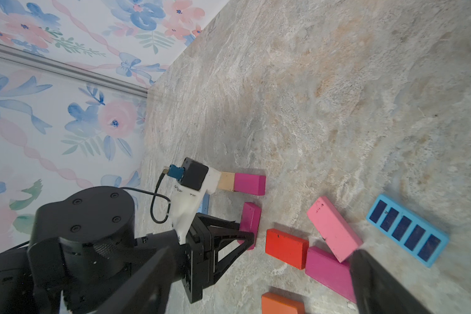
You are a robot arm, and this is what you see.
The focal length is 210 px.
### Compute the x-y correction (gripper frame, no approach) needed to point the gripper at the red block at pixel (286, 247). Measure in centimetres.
2.5 centimetres to the right; 15.0 centimetres down

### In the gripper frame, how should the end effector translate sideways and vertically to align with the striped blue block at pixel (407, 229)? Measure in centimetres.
12.6 centimetres to the right; 6.3 centimetres down

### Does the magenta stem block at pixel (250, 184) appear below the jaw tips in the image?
No

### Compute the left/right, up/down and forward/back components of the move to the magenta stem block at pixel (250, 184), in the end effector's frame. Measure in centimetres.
2.6 centimetres to the left; 12.0 centimetres down; 20.9 centimetres forward

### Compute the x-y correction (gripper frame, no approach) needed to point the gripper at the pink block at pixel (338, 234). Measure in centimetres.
7.8 centimetres to the right; 10.0 centimetres down

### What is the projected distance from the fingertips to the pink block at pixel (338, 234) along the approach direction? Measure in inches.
About 4.0 inches

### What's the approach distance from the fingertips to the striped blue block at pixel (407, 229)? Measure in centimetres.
About 7.5 centimetres

